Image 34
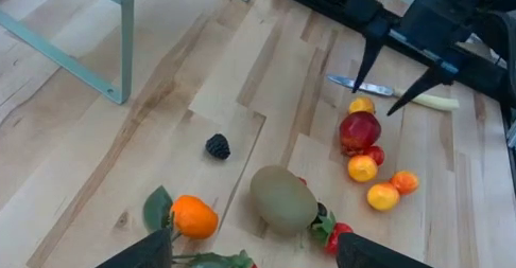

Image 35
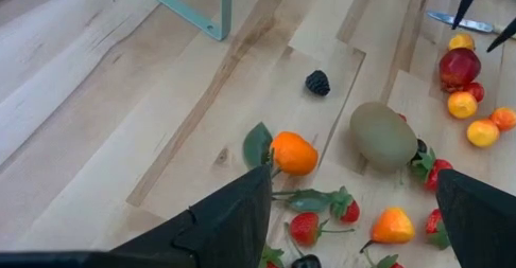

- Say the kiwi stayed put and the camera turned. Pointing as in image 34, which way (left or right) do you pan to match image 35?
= left
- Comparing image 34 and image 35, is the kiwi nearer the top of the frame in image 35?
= yes
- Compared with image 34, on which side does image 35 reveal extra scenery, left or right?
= left
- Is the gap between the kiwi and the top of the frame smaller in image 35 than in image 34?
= yes
